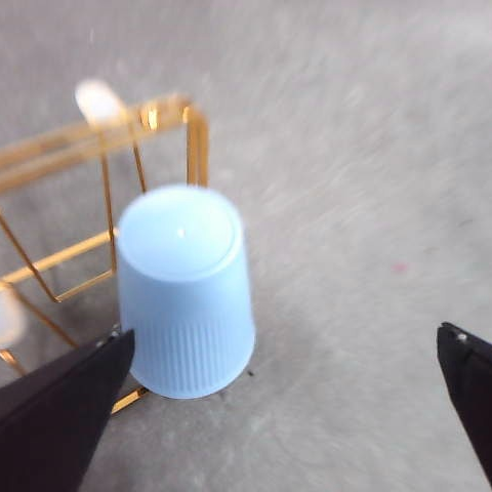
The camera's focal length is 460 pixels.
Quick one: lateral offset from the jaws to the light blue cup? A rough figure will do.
0.04 m to the left

